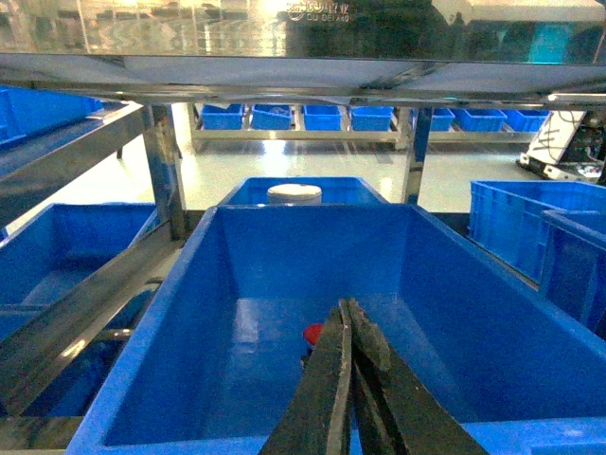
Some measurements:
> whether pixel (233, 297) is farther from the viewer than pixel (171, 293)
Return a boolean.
true
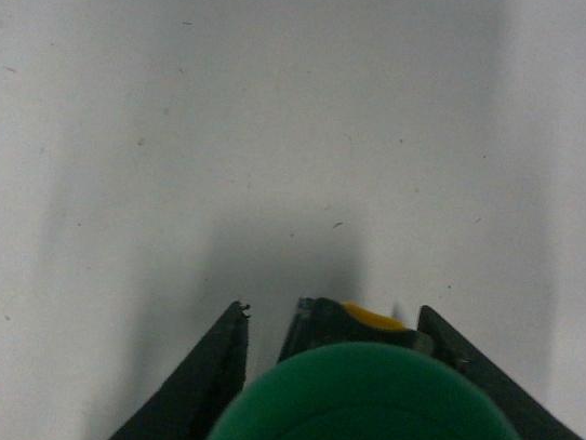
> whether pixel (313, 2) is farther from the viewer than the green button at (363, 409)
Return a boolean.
true
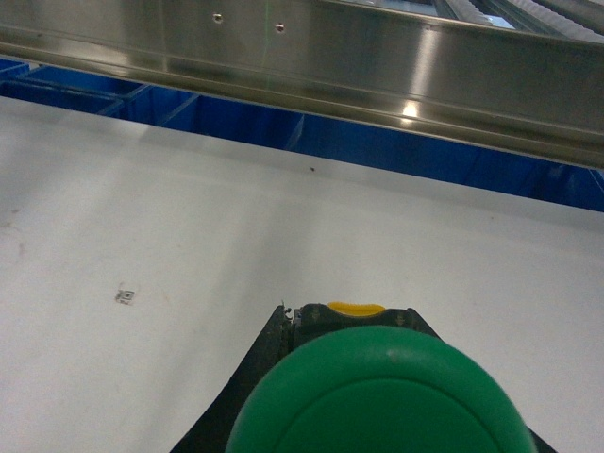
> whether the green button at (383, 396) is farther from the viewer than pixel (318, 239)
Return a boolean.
false
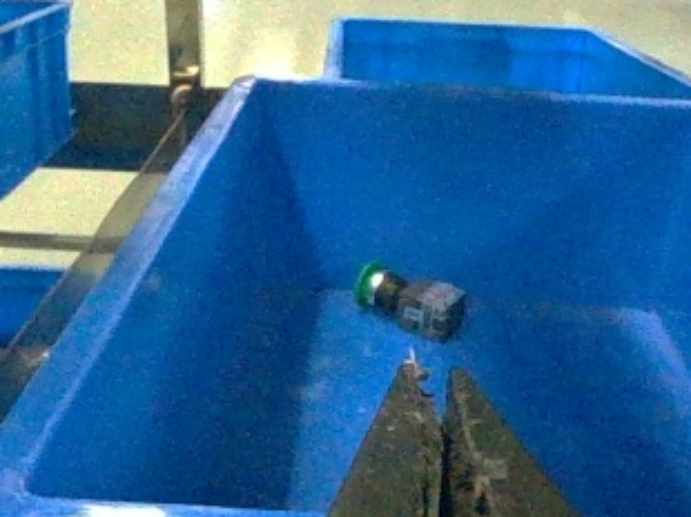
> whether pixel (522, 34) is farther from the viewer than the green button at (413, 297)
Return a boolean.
true
